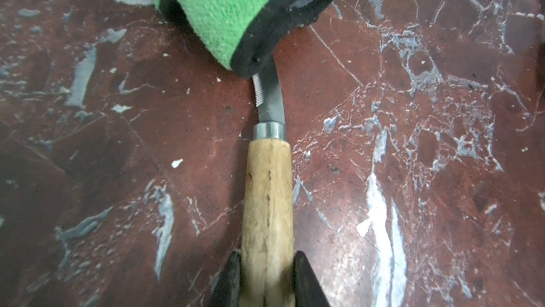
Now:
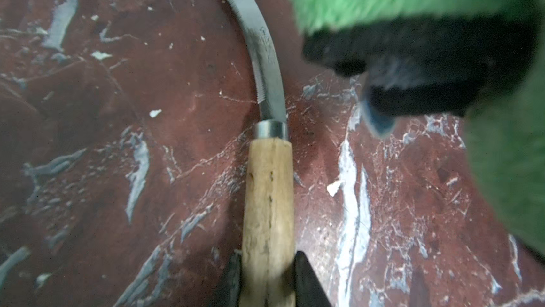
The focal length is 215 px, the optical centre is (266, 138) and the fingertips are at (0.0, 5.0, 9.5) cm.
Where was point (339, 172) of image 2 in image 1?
[369, 209]
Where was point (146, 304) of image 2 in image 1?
out of view
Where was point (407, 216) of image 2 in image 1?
[445, 253]
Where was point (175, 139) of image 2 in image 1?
[198, 189]
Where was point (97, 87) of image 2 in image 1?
[119, 141]
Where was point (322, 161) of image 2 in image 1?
[349, 199]
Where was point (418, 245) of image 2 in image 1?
[460, 284]
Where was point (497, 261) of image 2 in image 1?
out of view
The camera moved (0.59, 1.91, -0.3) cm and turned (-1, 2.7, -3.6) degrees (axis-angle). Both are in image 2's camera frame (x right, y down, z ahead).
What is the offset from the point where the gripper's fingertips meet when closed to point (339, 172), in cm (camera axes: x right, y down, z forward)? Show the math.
Match in image 1: (369, 209)
Lens distortion: small
Without the rotation = (369, 209) rotated by (1, -2.7, 3.6) degrees = (352, 209)
Disparity in y = 209 − 172 = 37 px
Pixels from centre = 209 − 138 = 71 px
Depth = (focal length × move down − pixels from centre × move ahead) / disparity = (215 × 1.91 − 71 × (-0.3)) / 37 = (410.65 − (-21.3)) / 37 = 431.95 / 37 = 11.7 cm
Right of the camera ≈ 4.0 cm
Down from the camera ≈ 1.7 cm
From the fingertips = (right, down, depth) − fingertips = (4.0, 1.7, 11.7) − (0.0, 5.0, 9.5) = (4.0, -3.3, 2.2) cm
Between the fingers? no
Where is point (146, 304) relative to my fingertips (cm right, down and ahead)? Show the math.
Match in image 1: out of view, so can't triangulate
Depth by eye ≈ 9.0 cm
Right of the camera ≈ -5.1 cm
Down from the camera ≈ 6.5 cm
From the fingertips = (right, down, depth) − fingertips = (-5.1, 6.5, 9.0) − (0.0, 5.0, 9.5) = (-5.1, 1.5, -0.5) cm
Between the fingers? no
